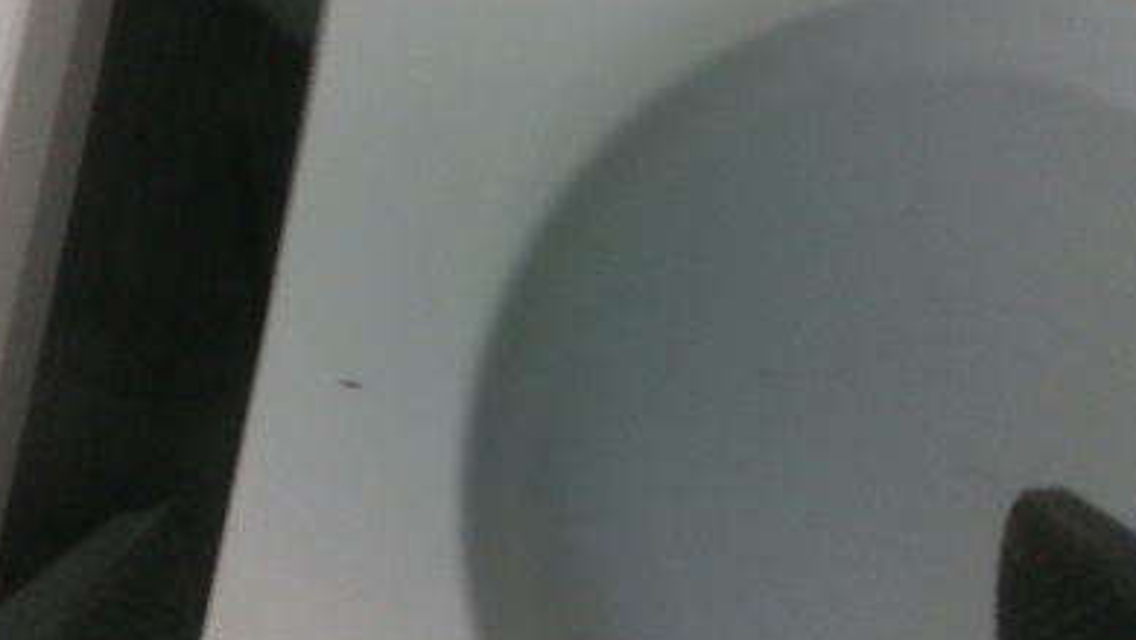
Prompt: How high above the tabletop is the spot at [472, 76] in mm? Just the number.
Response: 0

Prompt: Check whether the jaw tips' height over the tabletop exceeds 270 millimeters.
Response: Nope

